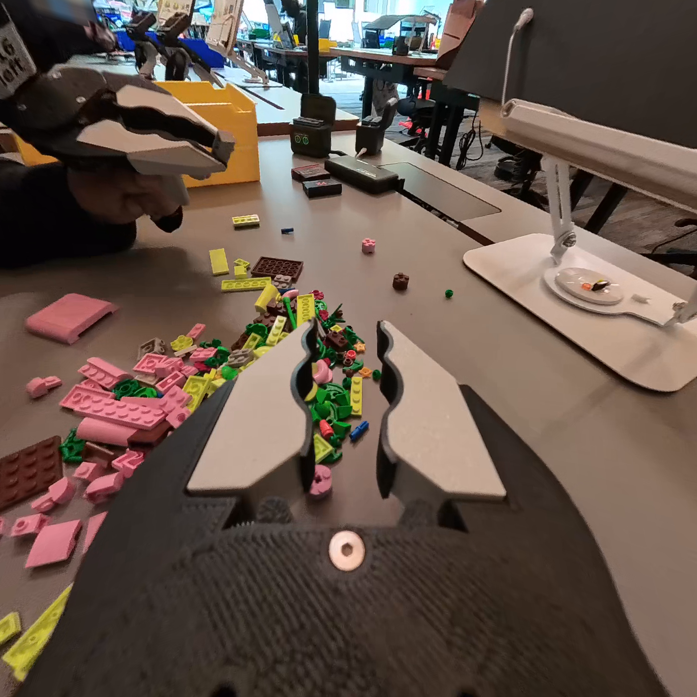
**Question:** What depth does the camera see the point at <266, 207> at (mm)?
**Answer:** 423 millimetres

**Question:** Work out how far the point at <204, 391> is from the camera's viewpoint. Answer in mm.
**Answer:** 193 millimetres

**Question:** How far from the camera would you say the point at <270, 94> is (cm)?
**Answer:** 97.5 centimetres

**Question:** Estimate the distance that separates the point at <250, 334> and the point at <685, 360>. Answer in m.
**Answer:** 0.365 metres

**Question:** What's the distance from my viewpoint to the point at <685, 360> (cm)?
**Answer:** 24.7 centimetres

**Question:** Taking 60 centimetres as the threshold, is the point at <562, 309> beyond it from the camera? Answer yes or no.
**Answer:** no

